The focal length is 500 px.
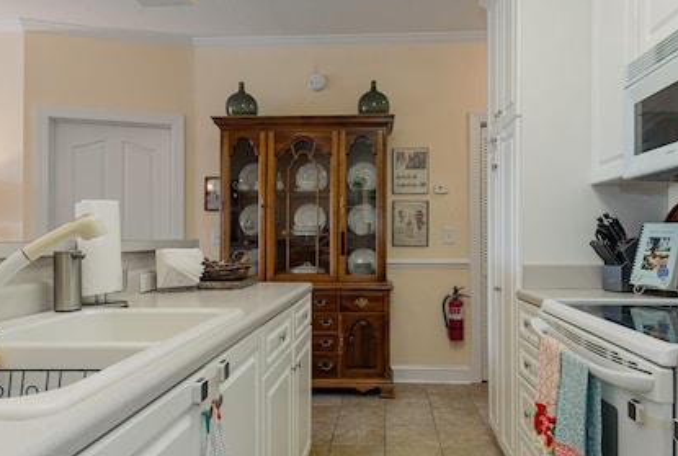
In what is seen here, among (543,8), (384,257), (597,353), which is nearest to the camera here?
(597,353)

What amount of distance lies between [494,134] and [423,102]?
51.0 inches

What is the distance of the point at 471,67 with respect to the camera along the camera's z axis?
3.66 m

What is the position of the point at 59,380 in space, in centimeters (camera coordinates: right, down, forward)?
(-57, 31, 104)

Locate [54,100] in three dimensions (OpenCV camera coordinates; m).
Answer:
(-2.02, -0.91, 3.67)

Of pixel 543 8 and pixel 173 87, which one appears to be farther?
pixel 173 87

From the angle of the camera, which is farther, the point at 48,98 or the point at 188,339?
the point at 48,98

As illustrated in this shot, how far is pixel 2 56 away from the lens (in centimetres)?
363

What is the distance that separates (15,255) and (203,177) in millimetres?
2764

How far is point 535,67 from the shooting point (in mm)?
2064

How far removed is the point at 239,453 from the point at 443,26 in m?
3.17

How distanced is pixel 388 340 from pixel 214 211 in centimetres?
162

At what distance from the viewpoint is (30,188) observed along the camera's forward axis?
362 cm

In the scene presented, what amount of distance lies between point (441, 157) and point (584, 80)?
5.34ft

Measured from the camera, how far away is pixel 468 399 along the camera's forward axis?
3247 millimetres

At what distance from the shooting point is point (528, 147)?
2066 mm

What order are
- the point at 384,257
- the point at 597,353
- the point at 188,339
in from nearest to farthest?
the point at 188,339 < the point at 597,353 < the point at 384,257

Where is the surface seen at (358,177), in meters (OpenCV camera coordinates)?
(0.14, -0.35, 3.51)

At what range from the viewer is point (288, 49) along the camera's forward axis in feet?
12.5

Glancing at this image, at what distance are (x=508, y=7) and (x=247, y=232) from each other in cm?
220

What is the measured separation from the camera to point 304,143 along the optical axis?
136 inches

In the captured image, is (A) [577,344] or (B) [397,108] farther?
(B) [397,108]

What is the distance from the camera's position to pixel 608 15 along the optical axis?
190 centimetres
